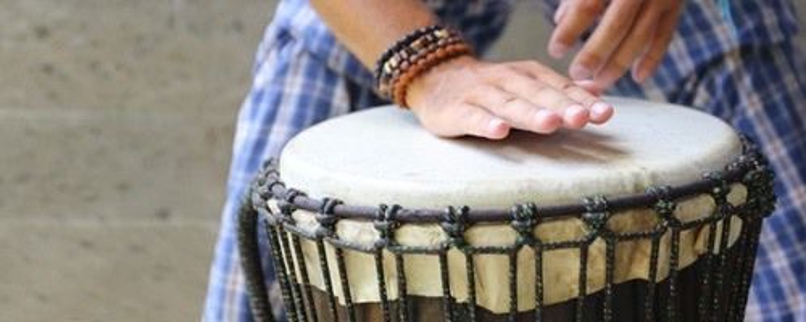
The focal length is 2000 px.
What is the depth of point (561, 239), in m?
1.352
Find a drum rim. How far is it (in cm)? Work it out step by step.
Pixel: (544, 213)
Edge pixels: (258, 208), (771, 184)
Span in pixels = √((771 − 258)² + (208 − 184)²) = 514 px
Physical span ≈ 35.9 cm
Distance = focal length × physical span / span in pixels = 2000 × 35.9 / 514 = 139.7 cm
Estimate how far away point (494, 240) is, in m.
1.351
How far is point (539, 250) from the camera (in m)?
1.351
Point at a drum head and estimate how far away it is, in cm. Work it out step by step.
Pixel: (506, 163)
Edge pixels: (281, 169), (739, 150)
Span in pixels = √((739 − 281)² + (169 − 150)²) = 458 px
Physical span ≈ 32.1 cm
Distance = focal length × physical span / span in pixels = 2000 × 32.1 / 458 = 140.2 cm
